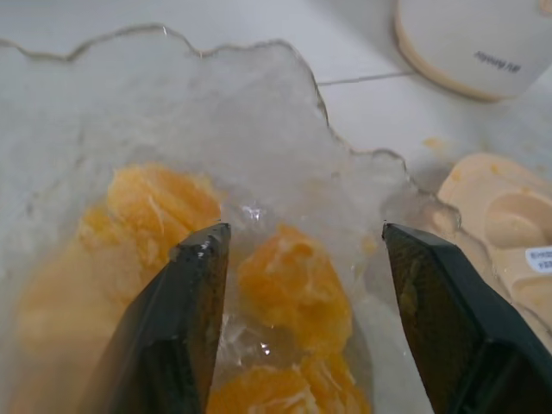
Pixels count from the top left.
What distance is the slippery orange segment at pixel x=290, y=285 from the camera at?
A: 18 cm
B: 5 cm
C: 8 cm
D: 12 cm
D
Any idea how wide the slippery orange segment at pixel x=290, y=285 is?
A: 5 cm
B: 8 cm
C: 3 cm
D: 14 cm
C
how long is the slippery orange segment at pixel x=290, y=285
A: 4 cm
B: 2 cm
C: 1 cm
A
